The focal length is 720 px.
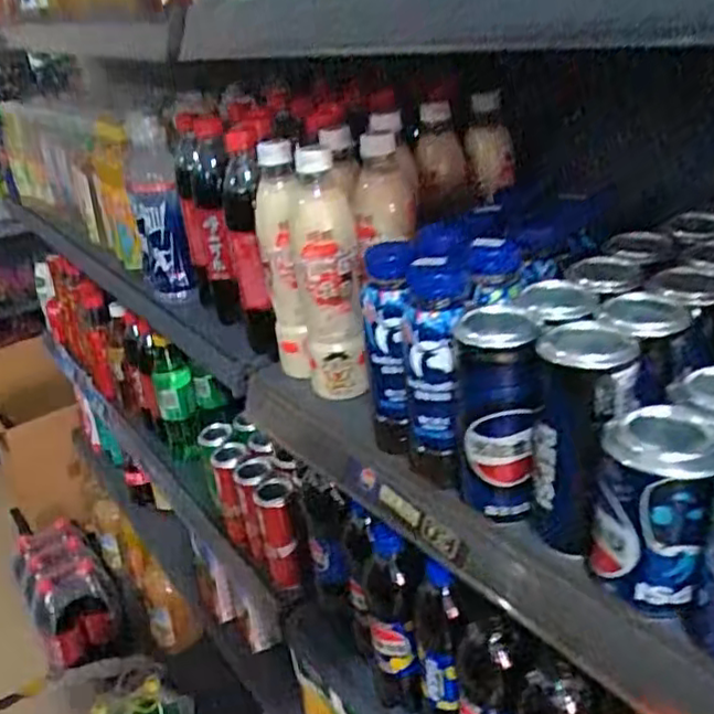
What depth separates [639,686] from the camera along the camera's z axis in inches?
17.03

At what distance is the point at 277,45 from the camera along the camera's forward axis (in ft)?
1.61

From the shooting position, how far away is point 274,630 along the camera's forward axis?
118.5cm

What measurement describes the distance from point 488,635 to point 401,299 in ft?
0.99

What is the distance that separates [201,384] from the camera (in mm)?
1177

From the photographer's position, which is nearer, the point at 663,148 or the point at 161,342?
the point at 663,148

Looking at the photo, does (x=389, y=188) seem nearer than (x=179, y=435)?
Yes

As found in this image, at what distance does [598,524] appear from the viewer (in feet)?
1.34

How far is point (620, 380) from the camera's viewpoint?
0.42 m

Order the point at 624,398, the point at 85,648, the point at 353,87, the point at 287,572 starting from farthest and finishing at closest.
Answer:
1. the point at 85,648
2. the point at 287,572
3. the point at 353,87
4. the point at 624,398

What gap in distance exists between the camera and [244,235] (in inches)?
27.35

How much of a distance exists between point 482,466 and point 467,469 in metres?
0.03

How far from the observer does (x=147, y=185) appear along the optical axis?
0.91 m

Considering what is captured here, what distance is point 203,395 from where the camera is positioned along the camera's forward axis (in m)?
1.19

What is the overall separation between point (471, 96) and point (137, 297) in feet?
1.76

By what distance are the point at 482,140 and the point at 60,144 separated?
28.83 inches

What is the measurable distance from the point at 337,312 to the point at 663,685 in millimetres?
373

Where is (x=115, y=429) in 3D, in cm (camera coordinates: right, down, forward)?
(-48.2, 14.5, 142.0)

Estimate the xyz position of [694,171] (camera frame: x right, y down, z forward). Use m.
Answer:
(0.278, -0.153, 0.606)

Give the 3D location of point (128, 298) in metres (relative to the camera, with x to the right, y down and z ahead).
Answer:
(-0.328, -0.084, 1.028)

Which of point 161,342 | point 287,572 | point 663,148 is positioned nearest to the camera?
point 663,148

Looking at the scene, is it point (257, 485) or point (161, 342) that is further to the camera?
point (161, 342)

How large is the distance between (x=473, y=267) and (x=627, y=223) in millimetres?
181
